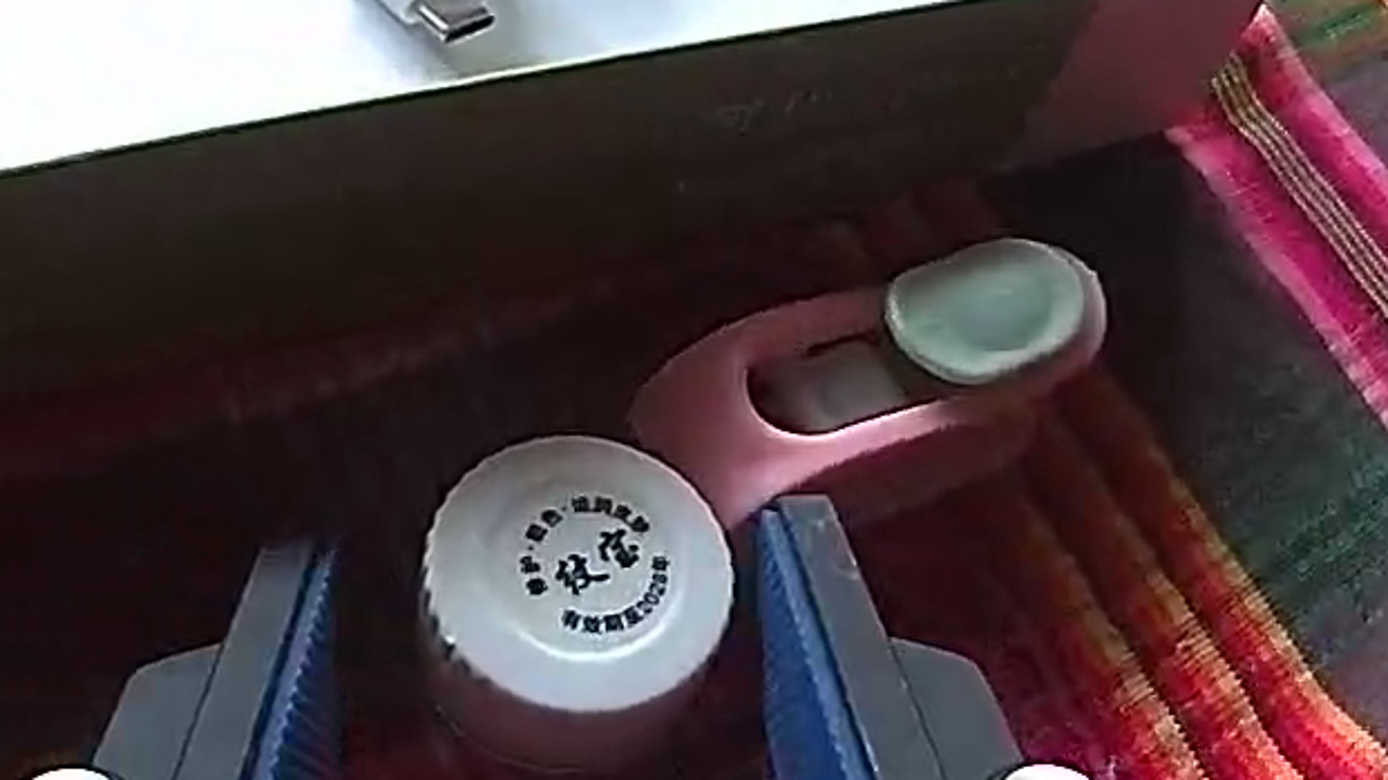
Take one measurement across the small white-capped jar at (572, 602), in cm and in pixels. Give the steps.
Actual size ≈ 2.7 cm
Edges: (419, 602), (734, 602)
Size in pixels = 734 − 419 = 315 px
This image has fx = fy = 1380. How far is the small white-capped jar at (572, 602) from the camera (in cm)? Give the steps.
Depth = focal length × actual size ÷ size in pixels = 1380 × 2.7 ÷ 315 = 11.8 cm
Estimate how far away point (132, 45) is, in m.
0.17
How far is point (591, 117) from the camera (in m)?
0.13
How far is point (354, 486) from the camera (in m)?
0.14
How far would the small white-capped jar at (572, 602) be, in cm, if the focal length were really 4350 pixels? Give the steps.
Depth = focal length × actual size ÷ size in pixels = 4350 × 2.7 ÷ 315 = 37.3 cm
